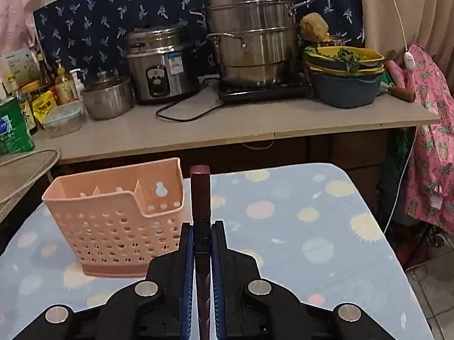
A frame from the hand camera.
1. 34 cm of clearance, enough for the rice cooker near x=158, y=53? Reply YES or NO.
YES
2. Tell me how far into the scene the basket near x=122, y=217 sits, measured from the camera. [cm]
The camera depth at the basket near x=122, y=217 is 34.1 cm.
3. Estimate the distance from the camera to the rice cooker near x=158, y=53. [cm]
From the lens, the rice cooker near x=158, y=53 is about 89.3 cm away.
